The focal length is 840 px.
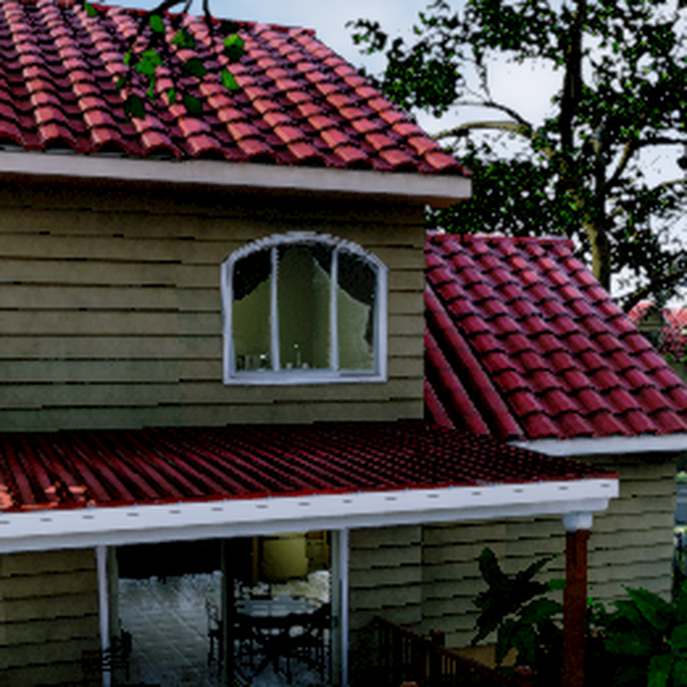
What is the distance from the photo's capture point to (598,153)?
21257 mm

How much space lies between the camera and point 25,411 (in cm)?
841

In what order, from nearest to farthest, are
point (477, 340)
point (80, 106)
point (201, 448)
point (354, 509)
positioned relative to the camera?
point (354, 509), point (201, 448), point (80, 106), point (477, 340)

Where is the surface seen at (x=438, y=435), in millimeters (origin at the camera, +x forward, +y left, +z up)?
(9317, -982, -1054)

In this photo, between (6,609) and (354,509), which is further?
(6,609)

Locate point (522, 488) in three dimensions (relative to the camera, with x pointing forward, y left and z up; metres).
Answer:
(7.09, -1.44, -1.23)

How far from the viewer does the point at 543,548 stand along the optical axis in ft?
40.7

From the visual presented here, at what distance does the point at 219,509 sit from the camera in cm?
598

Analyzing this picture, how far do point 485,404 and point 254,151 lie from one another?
16.1ft

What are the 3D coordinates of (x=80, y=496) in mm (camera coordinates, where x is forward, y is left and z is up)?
(5832, 1911, -1102)

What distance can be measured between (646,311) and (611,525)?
143ft

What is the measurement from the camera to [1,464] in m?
6.76

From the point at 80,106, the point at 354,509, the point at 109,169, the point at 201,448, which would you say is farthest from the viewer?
the point at 80,106

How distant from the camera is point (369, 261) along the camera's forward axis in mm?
10250

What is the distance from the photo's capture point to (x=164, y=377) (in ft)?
29.8

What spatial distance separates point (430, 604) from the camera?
11.6 metres

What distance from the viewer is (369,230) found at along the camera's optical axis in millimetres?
10288

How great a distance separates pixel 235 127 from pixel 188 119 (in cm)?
51

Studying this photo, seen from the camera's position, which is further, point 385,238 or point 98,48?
point 98,48

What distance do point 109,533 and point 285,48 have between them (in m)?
8.94

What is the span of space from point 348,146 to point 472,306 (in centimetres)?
463

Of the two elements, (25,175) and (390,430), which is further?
(390,430)

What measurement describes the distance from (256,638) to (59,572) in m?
3.46
